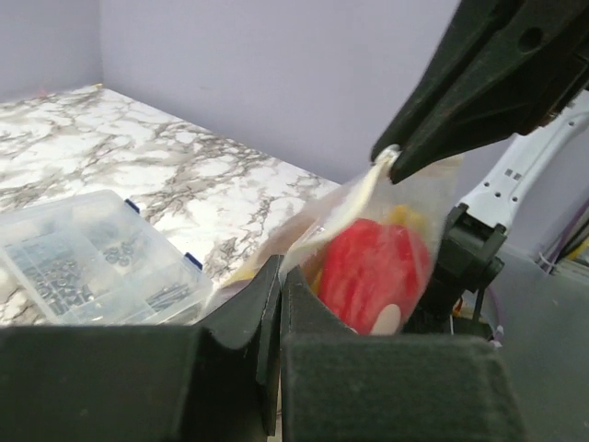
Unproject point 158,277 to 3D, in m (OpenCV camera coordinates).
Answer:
(-0.156, 0.059, 0.405)

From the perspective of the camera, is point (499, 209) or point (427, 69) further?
point (499, 209)

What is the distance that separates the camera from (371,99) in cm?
68.5

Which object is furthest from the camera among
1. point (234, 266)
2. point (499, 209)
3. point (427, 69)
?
point (234, 266)

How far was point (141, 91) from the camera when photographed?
81.9 cm

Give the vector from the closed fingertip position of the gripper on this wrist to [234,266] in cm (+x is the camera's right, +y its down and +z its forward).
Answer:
(-7.4, 3.4, 31.4)

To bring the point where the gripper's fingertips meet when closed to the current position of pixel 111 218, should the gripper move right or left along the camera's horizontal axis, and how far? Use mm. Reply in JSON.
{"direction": "left", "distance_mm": 212}

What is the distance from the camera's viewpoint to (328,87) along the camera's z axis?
0.70 meters

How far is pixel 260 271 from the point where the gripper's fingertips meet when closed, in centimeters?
2.3

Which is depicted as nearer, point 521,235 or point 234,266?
point 234,266

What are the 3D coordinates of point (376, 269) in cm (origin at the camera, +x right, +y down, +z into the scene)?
(4.6, 2.5, 20.9)

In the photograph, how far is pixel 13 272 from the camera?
0.36 meters

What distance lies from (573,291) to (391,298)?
0.64 m

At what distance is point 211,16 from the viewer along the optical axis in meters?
0.70

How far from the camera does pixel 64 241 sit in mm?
398

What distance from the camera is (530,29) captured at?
5.58 inches

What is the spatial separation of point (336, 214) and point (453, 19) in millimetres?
103

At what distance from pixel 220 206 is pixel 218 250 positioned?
10.3cm

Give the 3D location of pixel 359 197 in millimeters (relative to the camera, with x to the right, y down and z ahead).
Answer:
(28, -13, 164)

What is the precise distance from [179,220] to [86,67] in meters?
0.53

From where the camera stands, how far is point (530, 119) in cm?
18.7

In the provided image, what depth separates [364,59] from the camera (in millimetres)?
656

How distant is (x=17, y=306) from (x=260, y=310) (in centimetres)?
35.7

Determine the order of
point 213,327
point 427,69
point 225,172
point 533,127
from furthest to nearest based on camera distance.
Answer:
1. point 225,172
2. point 533,127
3. point 427,69
4. point 213,327

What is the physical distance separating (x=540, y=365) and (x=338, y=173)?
480mm

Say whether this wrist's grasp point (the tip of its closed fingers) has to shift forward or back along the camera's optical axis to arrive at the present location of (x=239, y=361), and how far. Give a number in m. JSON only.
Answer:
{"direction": "back", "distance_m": 0.103}
